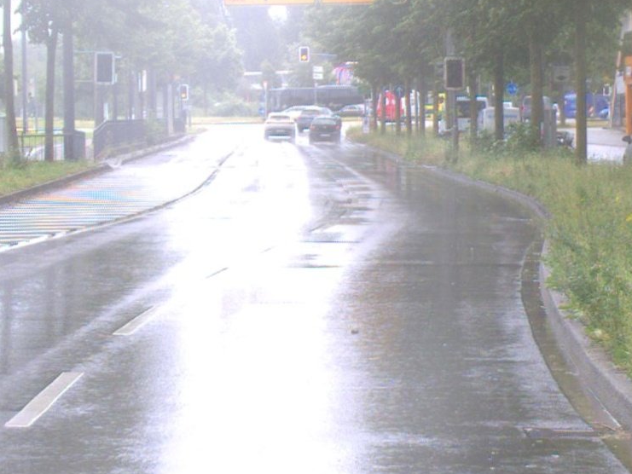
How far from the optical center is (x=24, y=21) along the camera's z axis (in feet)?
245

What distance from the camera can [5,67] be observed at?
74545 millimetres

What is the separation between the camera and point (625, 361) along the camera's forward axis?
16699 millimetres

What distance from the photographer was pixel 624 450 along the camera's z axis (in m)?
17.1

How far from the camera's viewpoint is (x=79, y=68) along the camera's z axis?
77736 millimetres
